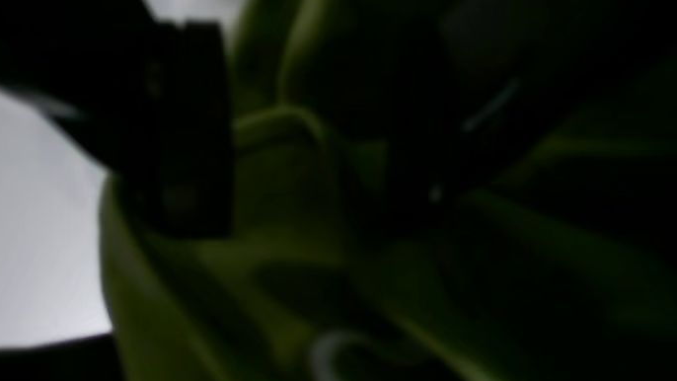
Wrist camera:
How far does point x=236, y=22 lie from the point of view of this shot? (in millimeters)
149 millimeters
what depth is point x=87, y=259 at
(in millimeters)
191 millimeters
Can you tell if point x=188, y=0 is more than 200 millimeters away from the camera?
No
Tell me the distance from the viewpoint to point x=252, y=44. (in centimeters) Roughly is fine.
15 centimeters
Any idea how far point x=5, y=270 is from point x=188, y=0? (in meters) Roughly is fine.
0.14 meters
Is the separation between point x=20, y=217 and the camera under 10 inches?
Yes
